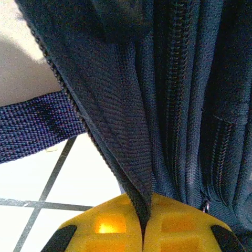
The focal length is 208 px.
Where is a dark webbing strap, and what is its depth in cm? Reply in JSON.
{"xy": [16, 131], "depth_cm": 8.8}
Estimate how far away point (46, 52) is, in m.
0.048
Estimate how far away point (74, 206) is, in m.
0.120
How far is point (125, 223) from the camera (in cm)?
6.7
